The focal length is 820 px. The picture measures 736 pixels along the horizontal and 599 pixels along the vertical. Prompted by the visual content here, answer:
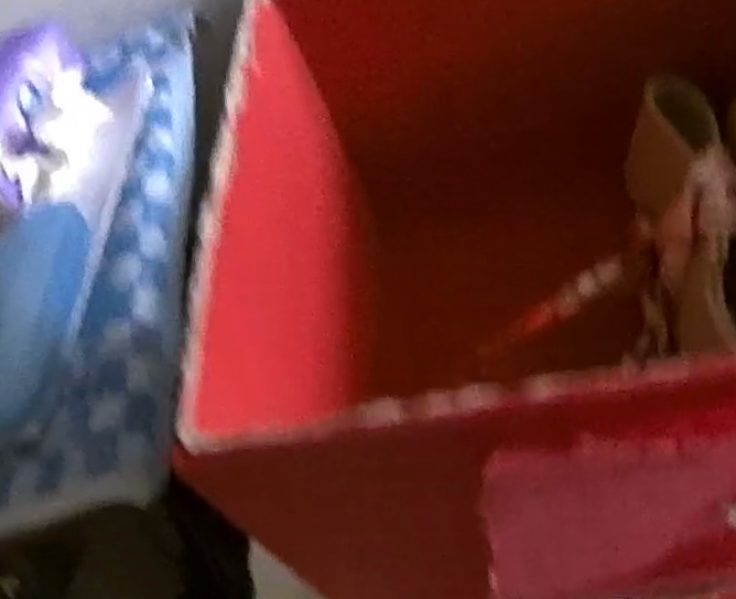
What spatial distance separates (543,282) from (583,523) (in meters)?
0.156

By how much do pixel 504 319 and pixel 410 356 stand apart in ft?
0.128

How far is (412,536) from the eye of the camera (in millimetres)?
182

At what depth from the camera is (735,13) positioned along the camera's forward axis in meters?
0.276

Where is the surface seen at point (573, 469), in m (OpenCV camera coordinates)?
(0.040, 0.033, 0.155)

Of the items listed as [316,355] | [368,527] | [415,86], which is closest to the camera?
[368,527]

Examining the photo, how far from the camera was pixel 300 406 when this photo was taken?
0.718 feet

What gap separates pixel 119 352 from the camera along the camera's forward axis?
1.311ft

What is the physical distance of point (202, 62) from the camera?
73.2cm

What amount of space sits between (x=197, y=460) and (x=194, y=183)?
0.383 metres

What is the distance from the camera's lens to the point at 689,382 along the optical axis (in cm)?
13.2

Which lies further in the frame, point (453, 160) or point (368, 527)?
point (453, 160)

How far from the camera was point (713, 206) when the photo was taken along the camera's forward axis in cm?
25.0

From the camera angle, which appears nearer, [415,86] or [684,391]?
[684,391]

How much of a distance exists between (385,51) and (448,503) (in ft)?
0.619

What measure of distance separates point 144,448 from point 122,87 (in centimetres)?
30.2

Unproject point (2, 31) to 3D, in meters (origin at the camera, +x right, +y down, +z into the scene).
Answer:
(-0.345, -0.263, 0.695)

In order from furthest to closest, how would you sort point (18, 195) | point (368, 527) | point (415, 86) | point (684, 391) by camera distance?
1. point (18, 195)
2. point (415, 86)
3. point (368, 527)
4. point (684, 391)

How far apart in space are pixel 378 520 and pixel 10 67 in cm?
47.9

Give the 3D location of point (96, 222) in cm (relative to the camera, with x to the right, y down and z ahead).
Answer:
(-16.0, -5.0, 46.7)

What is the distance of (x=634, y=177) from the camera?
306mm

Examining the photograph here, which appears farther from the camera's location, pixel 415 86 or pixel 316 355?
pixel 415 86

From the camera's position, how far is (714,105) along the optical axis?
0.310 m
